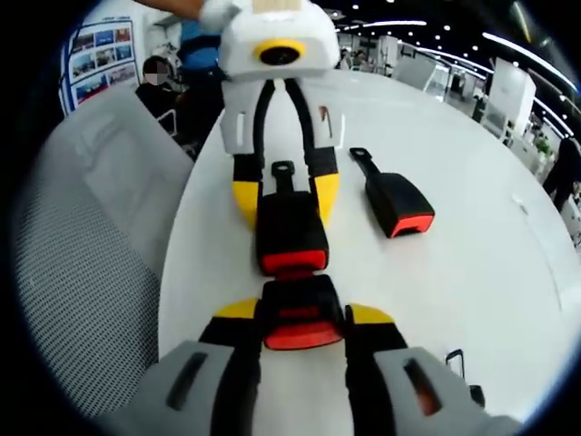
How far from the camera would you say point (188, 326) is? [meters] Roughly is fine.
roughly 0.12m
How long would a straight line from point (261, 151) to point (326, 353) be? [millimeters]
roughly 162mm
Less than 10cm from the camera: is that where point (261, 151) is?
no
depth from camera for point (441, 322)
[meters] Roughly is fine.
roughly 0.11m
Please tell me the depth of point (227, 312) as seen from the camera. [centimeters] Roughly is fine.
roughly 9cm
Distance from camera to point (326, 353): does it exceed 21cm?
no
